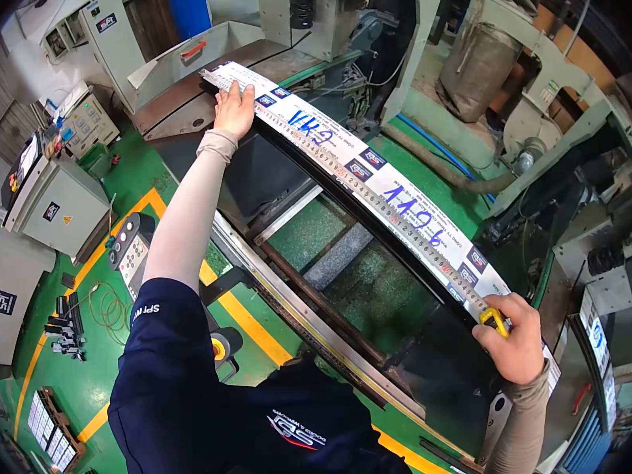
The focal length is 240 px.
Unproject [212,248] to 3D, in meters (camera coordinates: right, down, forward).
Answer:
(-0.728, 0.077, 1.598)

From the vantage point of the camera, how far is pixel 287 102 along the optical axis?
435 mm

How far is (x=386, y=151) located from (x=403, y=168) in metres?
0.22

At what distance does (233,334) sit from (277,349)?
962mm

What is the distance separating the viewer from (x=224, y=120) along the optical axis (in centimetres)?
36.3

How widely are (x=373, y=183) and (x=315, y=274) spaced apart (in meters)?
1.07

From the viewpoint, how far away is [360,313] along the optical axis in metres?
1.48

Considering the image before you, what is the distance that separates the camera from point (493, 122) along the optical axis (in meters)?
1.81

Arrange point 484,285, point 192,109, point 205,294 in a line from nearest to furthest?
1. point 484,285
2. point 192,109
3. point 205,294

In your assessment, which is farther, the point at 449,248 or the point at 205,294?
the point at 205,294

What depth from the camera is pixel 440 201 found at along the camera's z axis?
1.84m

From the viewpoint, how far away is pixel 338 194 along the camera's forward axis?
0.37 m

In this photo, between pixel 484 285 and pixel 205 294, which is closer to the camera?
pixel 484 285

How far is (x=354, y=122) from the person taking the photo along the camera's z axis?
112.9 centimetres

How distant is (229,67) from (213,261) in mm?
1338

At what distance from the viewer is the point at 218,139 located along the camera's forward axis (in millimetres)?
347

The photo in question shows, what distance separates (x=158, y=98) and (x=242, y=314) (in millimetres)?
1324

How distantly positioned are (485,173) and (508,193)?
115.4 cm

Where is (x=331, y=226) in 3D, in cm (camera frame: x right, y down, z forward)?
(10.7, -7.5, 169.8)

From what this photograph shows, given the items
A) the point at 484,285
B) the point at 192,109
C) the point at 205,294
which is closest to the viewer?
the point at 484,285

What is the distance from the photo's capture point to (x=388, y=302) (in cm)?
151.9

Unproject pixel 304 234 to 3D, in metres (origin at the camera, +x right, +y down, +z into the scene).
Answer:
(-0.082, -0.015, 1.664)
